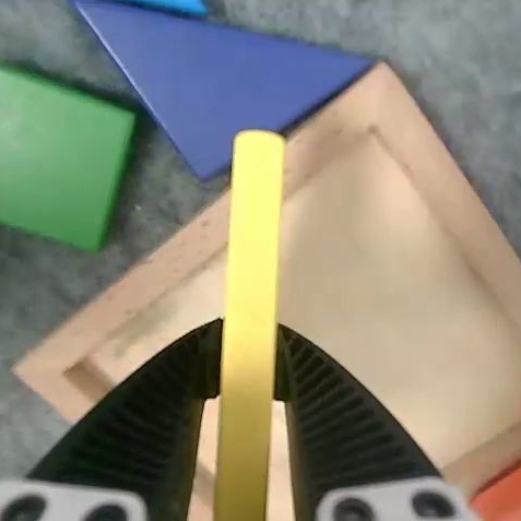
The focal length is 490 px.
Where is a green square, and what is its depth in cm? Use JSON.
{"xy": [45, 146], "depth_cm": 11.8}
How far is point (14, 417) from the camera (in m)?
0.164
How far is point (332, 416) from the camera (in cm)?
9.6
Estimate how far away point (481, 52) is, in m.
0.125
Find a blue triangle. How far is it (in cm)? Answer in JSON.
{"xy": [212, 81], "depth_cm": 11.5}
